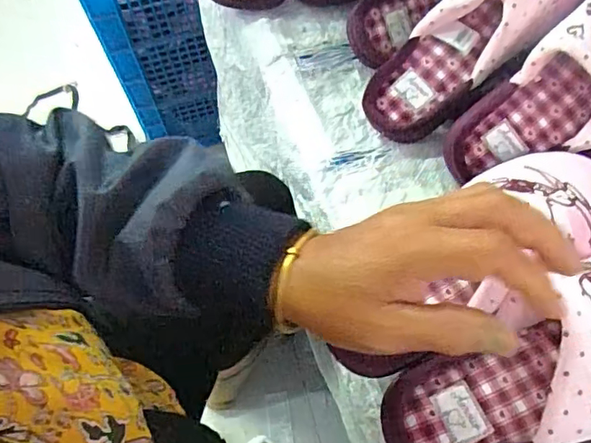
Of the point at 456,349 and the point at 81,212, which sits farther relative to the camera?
the point at 81,212

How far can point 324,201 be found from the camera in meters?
0.462

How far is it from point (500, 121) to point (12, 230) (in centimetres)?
35.5

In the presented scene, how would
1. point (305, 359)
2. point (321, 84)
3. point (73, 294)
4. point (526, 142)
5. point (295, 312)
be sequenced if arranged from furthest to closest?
point (305, 359) → point (321, 84) → point (526, 142) → point (73, 294) → point (295, 312)

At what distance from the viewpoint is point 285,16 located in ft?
1.840

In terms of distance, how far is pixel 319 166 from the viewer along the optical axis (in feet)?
1.542

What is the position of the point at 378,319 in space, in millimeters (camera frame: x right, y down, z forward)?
(41, 48, 260)

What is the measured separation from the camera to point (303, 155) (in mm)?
488

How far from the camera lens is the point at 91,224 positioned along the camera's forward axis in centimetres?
30.0

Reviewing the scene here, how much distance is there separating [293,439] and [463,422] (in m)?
0.566

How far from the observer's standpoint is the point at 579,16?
37.9cm

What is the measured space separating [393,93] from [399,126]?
30 millimetres

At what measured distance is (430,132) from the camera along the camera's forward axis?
1.527 ft

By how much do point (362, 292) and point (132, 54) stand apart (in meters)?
0.793

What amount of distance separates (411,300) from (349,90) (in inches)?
12.08

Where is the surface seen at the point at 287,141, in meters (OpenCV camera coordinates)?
(-0.007, -0.078, 0.507)

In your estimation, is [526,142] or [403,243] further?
[526,142]

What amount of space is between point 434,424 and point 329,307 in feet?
0.406

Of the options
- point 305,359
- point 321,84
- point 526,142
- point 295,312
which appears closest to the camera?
point 295,312

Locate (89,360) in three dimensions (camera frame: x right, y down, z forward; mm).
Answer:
(-106, 71, 277)

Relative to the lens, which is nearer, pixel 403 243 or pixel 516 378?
pixel 403 243

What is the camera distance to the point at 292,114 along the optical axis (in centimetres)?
51.1

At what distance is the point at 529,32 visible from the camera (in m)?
0.420
